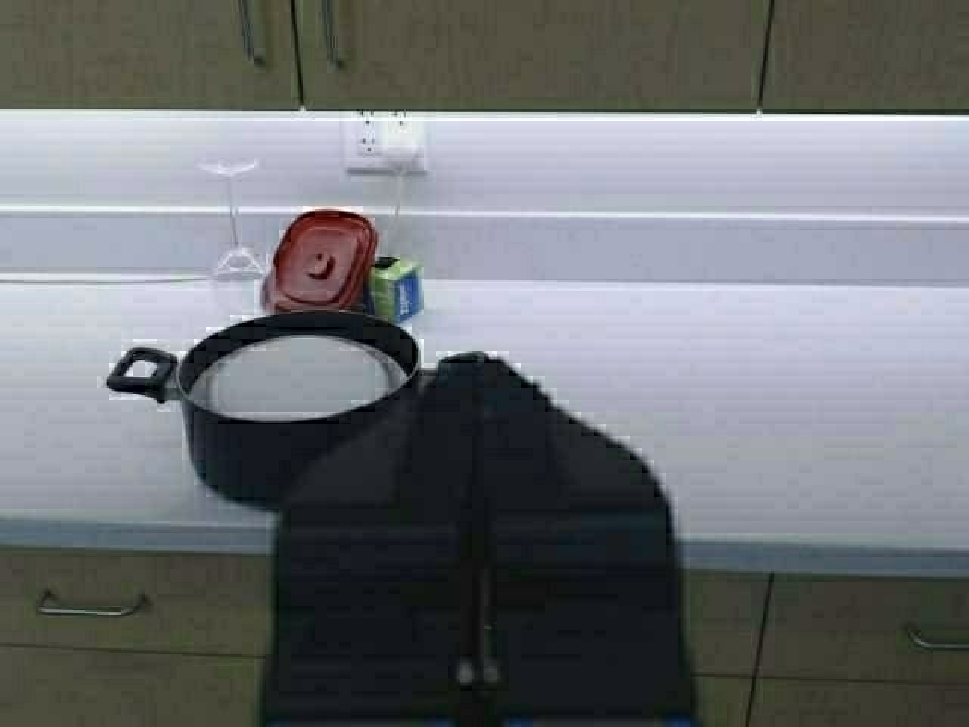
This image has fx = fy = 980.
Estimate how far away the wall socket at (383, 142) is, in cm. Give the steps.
Physical size ≈ 10.6 cm
Opposite edges: (344, 142), (426, 142)
Apparent size = 426 − 344 = 82 px
Depth = focal length × physical size ÷ apparent size = 980 × 10.6 ÷ 82 = 126.7 cm
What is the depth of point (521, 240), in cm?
129.3
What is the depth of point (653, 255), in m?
1.296
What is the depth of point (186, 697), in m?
0.989
